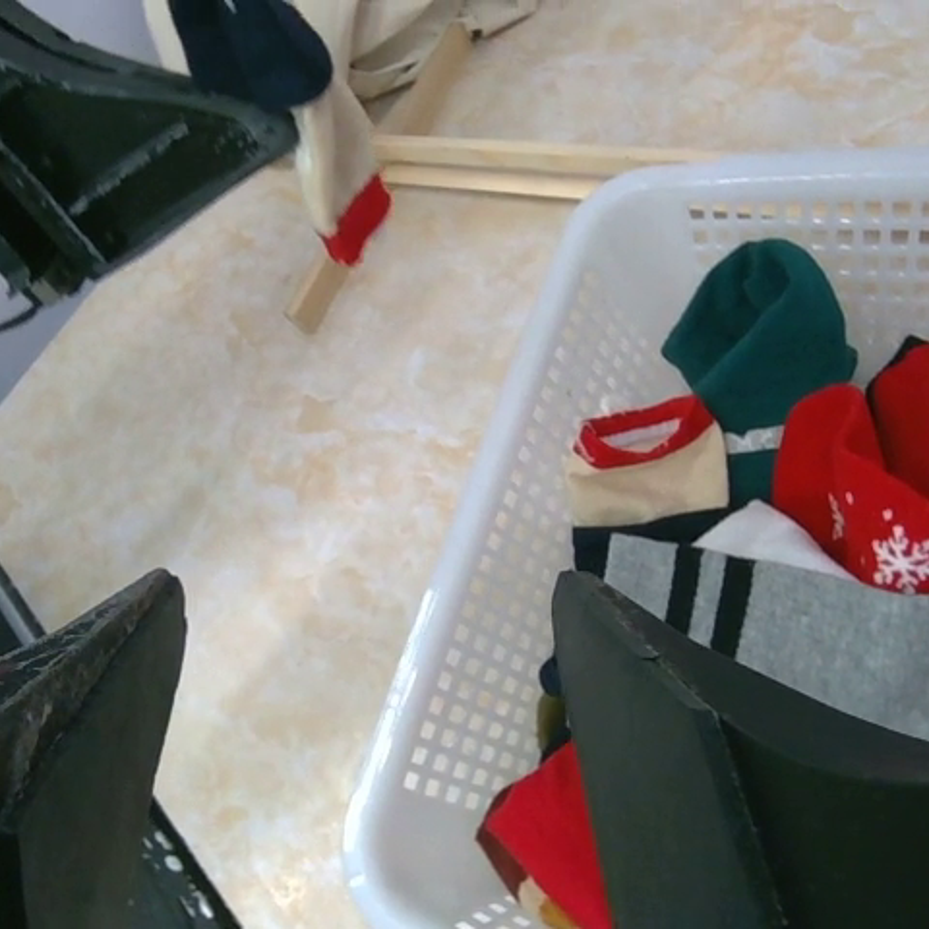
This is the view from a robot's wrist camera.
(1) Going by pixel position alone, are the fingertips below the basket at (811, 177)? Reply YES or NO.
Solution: YES
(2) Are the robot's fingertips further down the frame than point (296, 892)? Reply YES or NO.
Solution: NO
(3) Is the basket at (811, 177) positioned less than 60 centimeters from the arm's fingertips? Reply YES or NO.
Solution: YES
